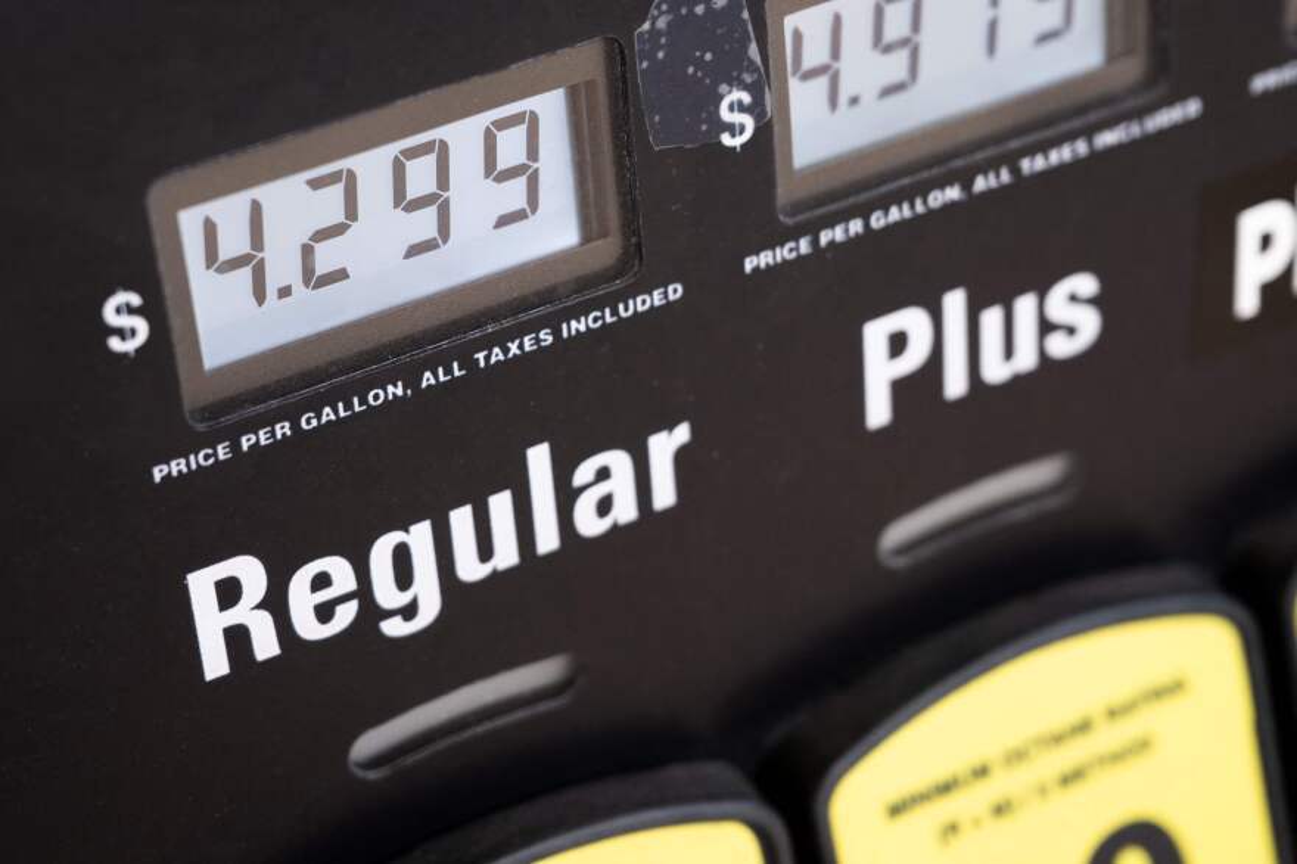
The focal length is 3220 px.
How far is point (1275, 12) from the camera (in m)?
0.511
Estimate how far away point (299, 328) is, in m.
0.444
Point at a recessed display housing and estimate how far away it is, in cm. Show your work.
Position in the image: (392, 230)
Opposite edges: (171, 319), (622, 137)
Size in pixels = √((622 − 171)² + (319 − 137)²) = 486 px
True size ≈ 6.7 cm
Distance from the camera = focal length × true size / size in pixels = 3220 × 6.7 / 486 = 44.4 cm
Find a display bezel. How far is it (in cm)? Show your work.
Position in the image: (431, 308)
Opposite edges: (174, 339), (625, 136)
Size in pixels = √((625 − 174)² + (339 − 136)²) = 495 px
True size ≈ 6.9 cm
Distance from the camera = focal length × true size / size in pixels = 3220 × 6.9 / 495 = 44.9 cm
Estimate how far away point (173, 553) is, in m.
0.441
